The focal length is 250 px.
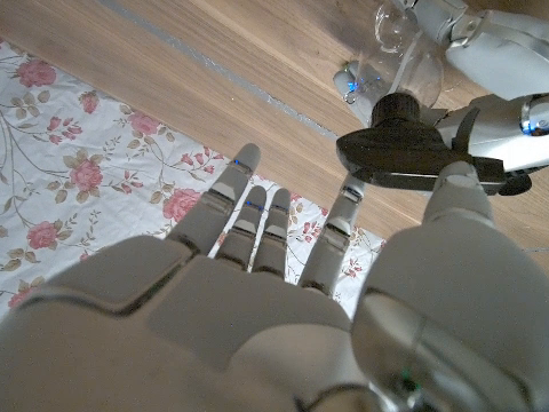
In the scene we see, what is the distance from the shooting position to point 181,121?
56.5cm

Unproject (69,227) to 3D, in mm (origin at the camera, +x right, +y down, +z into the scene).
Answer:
(-399, 40, 529)

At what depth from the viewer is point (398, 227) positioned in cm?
62.9

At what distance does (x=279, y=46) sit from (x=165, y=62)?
8.06 inches

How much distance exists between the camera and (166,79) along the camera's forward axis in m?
0.455

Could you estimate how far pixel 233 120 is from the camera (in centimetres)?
48.6

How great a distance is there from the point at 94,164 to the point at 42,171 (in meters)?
0.084

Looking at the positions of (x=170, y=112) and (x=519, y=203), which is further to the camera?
(x=170, y=112)

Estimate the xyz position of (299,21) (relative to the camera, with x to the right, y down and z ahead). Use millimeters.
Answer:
(28, -183, 278)

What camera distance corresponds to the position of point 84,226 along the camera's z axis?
53.6 cm

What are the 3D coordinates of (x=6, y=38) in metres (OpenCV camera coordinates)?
(-0.502, -0.291, 0.531)

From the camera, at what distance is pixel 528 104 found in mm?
162

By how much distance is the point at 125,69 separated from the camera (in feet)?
1.550

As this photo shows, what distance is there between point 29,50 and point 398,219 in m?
0.832

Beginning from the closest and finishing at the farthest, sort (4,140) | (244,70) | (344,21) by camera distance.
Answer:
(344,21), (244,70), (4,140)

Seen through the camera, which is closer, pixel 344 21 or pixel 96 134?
pixel 344 21

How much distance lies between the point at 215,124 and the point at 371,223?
1.483 ft

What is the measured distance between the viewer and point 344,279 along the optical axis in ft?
2.229

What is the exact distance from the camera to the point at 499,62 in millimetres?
152

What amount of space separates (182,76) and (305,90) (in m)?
0.211

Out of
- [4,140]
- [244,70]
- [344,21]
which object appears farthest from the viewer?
[4,140]

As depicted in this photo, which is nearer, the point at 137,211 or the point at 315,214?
the point at 137,211

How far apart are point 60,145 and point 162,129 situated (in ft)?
0.629
